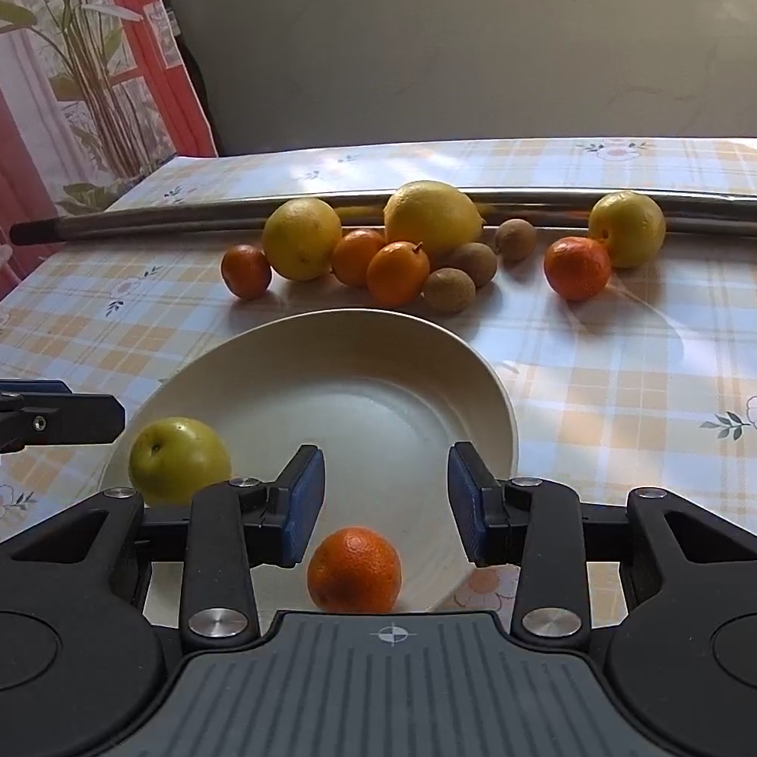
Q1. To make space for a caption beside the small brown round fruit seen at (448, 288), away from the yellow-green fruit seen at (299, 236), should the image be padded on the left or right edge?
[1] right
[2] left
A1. [1] right

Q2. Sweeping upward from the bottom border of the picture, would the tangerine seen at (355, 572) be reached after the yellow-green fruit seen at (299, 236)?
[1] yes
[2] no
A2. [2] no

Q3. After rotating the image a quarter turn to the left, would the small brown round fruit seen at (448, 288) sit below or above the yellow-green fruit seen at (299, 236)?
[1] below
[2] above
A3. [2] above

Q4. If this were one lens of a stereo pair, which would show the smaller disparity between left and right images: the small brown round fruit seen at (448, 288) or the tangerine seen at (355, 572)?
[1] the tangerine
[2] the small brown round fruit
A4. [2] the small brown round fruit

